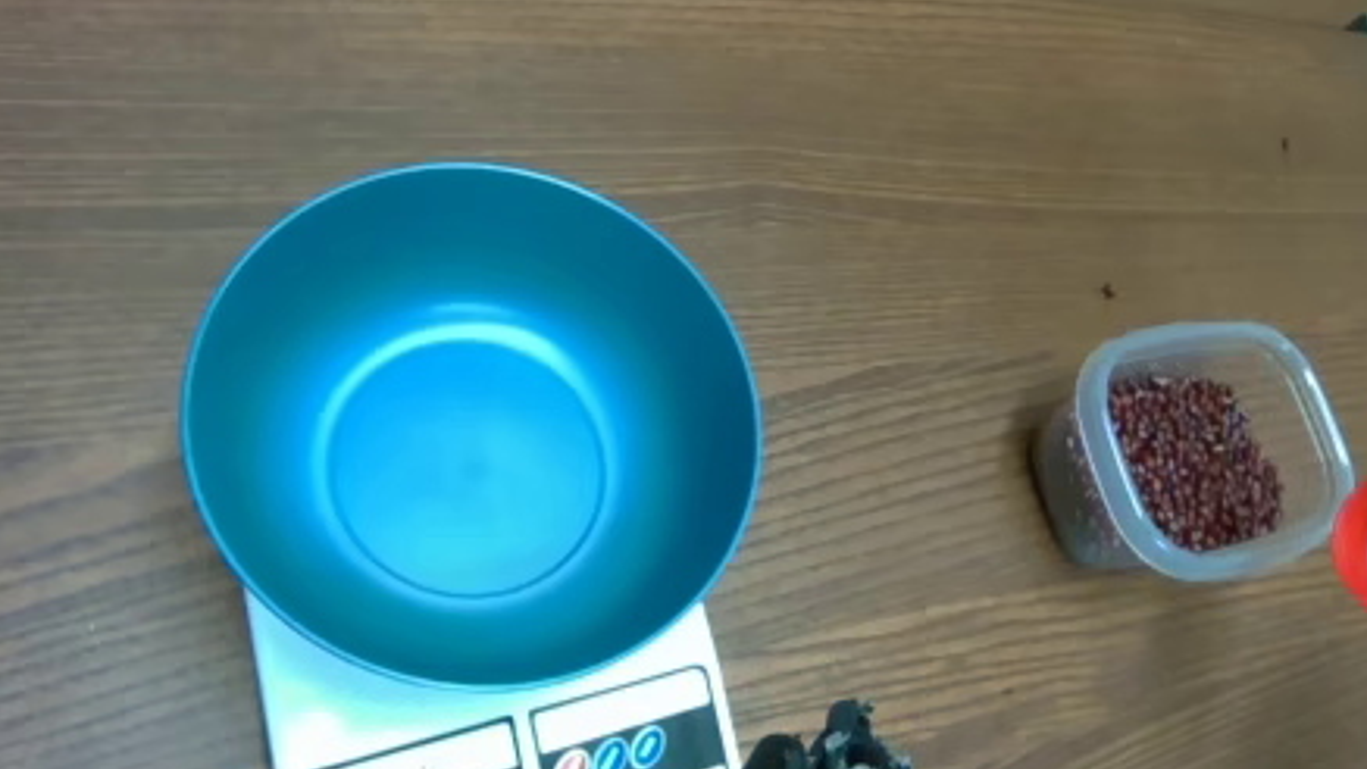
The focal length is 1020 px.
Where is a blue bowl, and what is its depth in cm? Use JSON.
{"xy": [473, 420], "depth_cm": 36.3}
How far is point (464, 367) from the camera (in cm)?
36.6
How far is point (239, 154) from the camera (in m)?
0.398
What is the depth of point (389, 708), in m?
0.335
